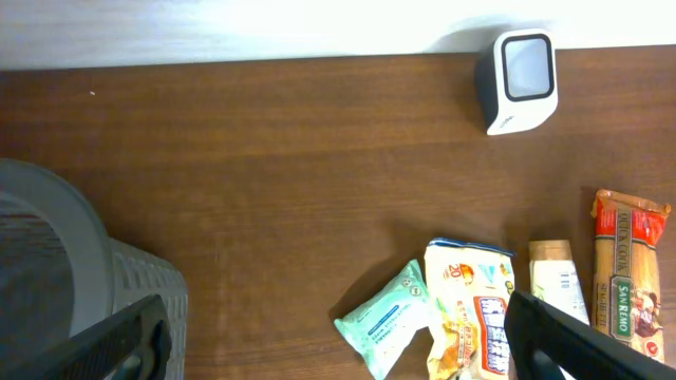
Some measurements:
To be in line with the teal packet at (378, 327), the fingertips should slide 0.047 m to the right.
The vertical component of the teal packet at (378, 327)'s offset from the gripper axis, in the wrist image, is 0.258 m down.
The z-distance from the camera to the teal packet at (378, 327) is 0.413 m.
